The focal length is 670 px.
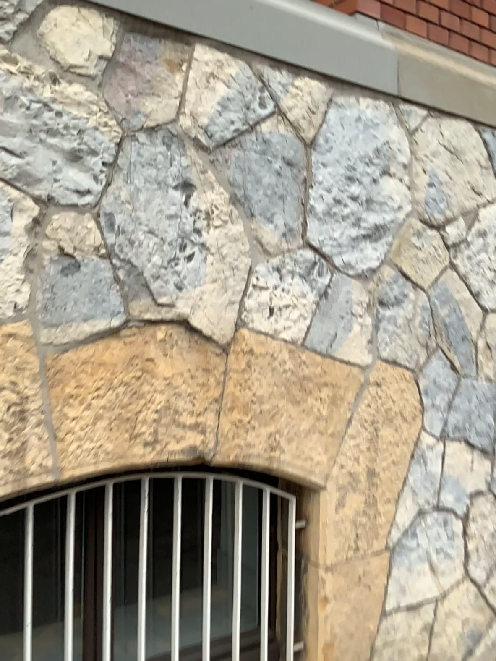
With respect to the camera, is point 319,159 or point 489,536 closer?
point 319,159

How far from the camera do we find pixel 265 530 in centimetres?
210

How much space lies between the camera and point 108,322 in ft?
5.71

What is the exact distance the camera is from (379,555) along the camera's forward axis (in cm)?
228

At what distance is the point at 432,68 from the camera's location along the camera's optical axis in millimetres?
2479

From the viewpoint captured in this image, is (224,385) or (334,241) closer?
(224,385)

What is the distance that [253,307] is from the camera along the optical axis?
78.9 inches

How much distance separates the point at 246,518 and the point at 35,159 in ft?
4.04

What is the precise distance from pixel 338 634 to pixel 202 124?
1.67 m

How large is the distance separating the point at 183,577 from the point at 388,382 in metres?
0.98

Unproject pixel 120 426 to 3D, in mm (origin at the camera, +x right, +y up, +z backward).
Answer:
(-334, -253, -1759)

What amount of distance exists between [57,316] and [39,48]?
65 centimetres

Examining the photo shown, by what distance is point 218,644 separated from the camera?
2150 millimetres

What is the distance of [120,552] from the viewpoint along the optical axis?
88.9 inches

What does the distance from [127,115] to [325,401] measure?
41.1 inches

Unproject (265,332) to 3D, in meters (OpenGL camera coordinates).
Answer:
(0.05, -0.01, -2.02)

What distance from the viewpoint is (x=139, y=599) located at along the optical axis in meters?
1.89

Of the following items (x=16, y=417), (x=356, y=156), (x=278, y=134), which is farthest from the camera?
(x=356, y=156)

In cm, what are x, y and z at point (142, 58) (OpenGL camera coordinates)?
(-28, 72, -180)

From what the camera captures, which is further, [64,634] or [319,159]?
[319,159]

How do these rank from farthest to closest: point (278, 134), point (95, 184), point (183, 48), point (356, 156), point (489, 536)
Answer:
point (489, 536) > point (356, 156) > point (278, 134) > point (183, 48) > point (95, 184)

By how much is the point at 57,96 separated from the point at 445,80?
1509 mm

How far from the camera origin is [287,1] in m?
2.11
